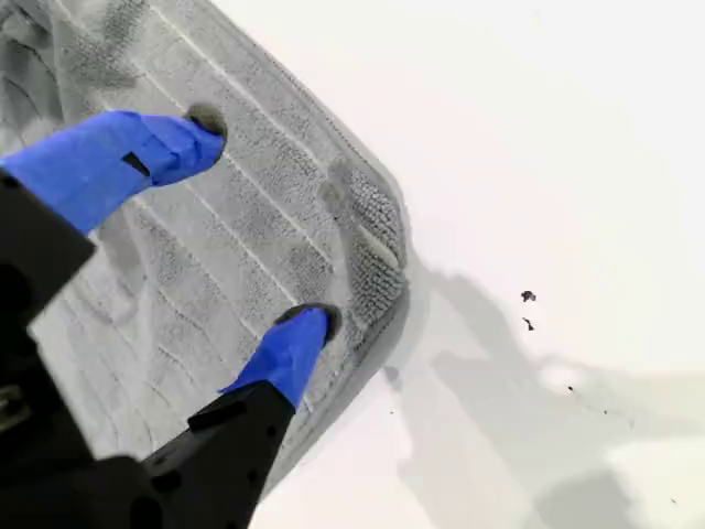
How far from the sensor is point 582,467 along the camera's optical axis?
147 mm

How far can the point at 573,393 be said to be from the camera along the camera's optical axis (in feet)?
0.477

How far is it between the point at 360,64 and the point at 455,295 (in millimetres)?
82

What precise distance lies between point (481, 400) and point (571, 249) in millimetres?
56

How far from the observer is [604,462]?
143mm

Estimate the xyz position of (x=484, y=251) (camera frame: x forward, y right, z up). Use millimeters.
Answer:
(152, 39, 4)

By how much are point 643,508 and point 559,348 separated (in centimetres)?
4.9

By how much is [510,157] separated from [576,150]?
0.057 ft

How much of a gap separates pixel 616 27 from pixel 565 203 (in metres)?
0.045

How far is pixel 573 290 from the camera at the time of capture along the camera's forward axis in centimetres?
14.2

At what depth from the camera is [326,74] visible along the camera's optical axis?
17.0 cm

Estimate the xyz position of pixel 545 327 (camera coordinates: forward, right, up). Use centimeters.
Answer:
(14.7, 5.6, -1.9)

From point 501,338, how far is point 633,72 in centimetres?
8.1

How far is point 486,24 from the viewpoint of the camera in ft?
0.465

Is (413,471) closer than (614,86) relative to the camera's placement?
No

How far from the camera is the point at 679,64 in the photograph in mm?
120

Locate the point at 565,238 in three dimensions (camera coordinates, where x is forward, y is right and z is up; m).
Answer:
(0.140, 0.059, 0.007)

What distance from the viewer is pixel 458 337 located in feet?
0.531

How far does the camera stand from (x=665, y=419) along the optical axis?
13.4cm
